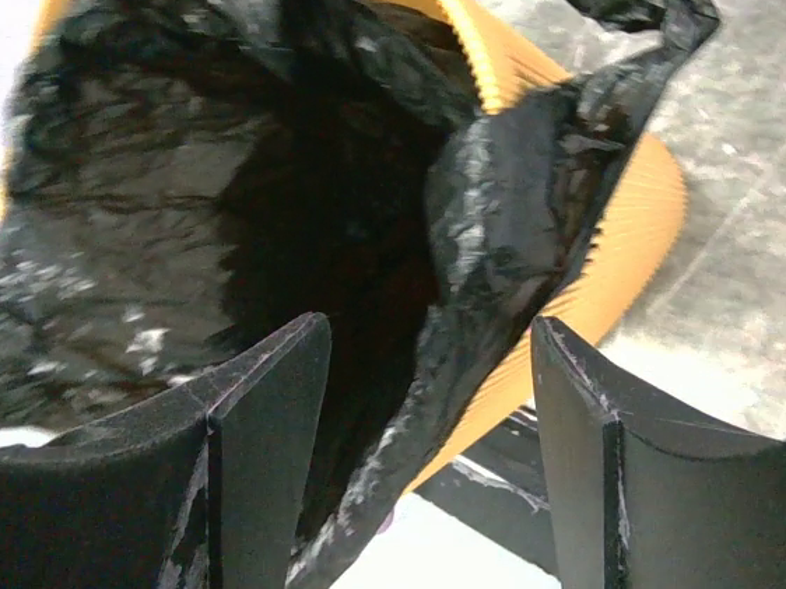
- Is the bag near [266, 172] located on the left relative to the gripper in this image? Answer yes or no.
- yes
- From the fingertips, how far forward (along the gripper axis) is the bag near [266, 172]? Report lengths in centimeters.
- That'd be 8.9 cm.
